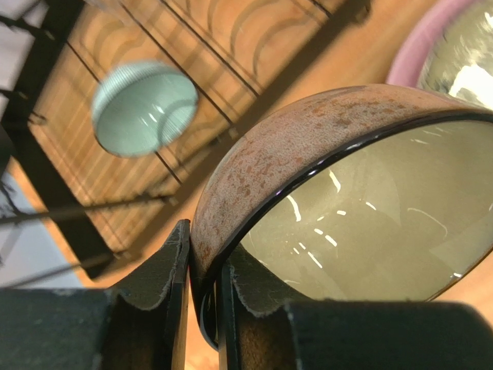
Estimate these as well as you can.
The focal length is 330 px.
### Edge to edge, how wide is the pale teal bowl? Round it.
11 centimetres

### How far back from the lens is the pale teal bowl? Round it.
33 centimetres

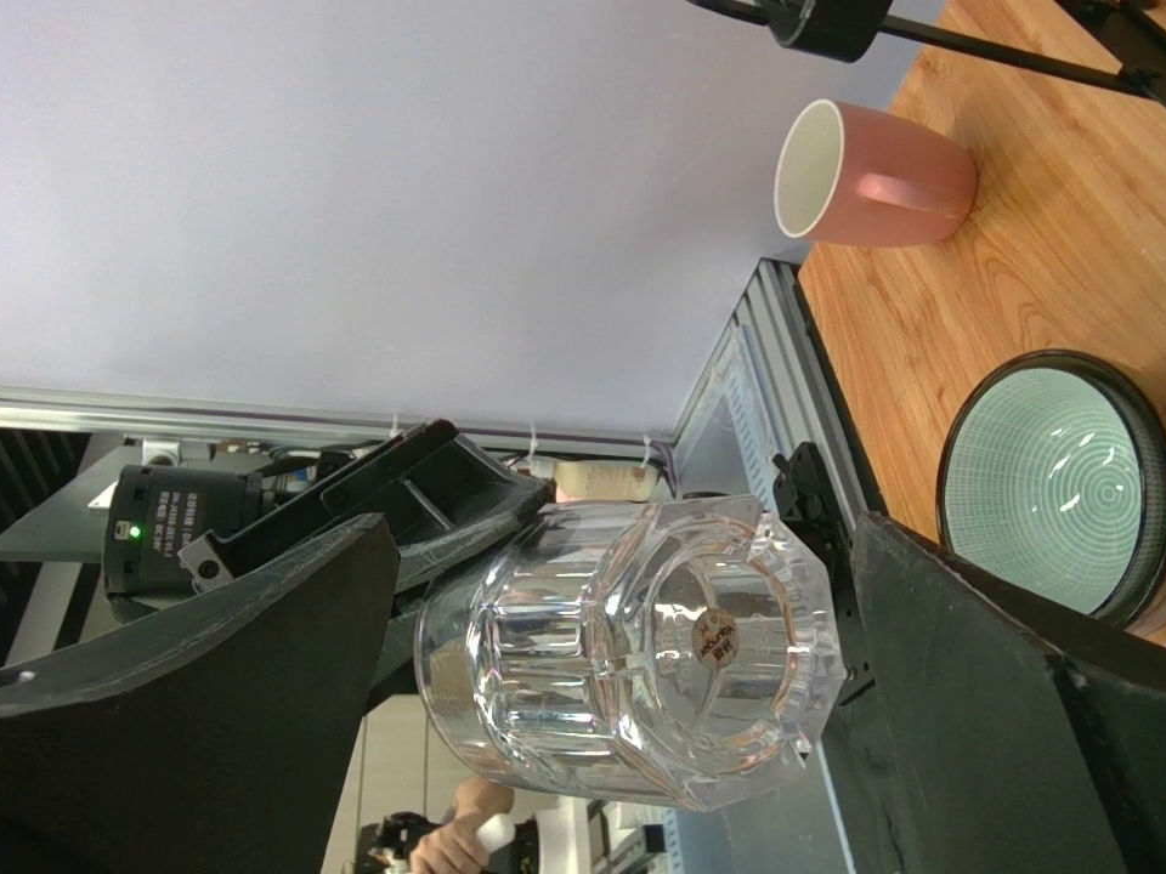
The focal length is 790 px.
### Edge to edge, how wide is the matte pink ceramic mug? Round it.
8 centimetres

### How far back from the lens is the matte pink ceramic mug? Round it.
44 centimetres

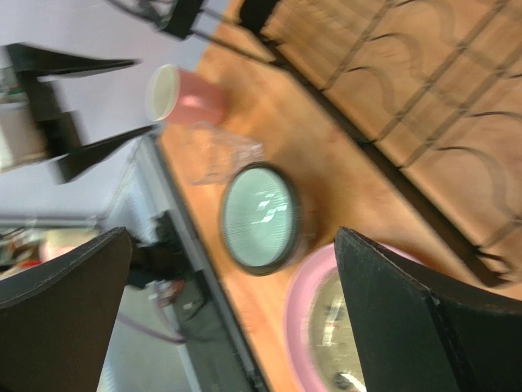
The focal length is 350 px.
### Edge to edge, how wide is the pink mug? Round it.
8 centimetres

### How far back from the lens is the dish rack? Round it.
32 centimetres

